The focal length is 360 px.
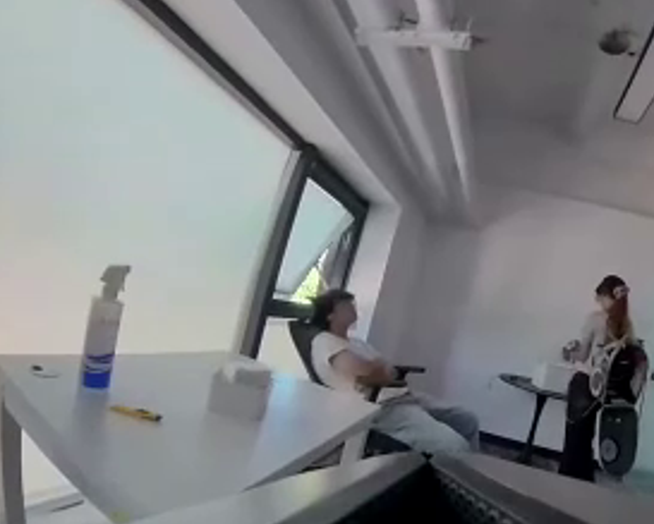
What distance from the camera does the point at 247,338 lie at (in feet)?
5.93

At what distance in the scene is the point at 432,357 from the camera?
3.01m

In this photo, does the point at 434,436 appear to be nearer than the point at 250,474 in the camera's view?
No

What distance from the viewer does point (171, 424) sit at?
62.2cm

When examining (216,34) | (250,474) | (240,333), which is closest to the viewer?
(250,474)

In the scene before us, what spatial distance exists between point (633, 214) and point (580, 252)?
0.65 metres

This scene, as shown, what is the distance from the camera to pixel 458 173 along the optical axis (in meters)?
2.23

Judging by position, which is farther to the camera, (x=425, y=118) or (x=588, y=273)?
(x=588, y=273)

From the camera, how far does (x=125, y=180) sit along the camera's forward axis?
118.0 centimetres

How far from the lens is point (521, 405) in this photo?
8.473ft

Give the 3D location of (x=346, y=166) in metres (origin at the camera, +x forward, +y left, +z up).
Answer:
(2.054, -0.097, 0.547)

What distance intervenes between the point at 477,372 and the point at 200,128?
8.828 feet

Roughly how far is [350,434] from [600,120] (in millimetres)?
3333

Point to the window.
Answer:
(53, 262)

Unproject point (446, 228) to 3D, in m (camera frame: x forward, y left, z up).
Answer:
(3.182, -1.083, 0.319)

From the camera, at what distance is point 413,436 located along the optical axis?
150.8cm

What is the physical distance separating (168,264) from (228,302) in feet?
1.34

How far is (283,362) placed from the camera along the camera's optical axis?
2.17m
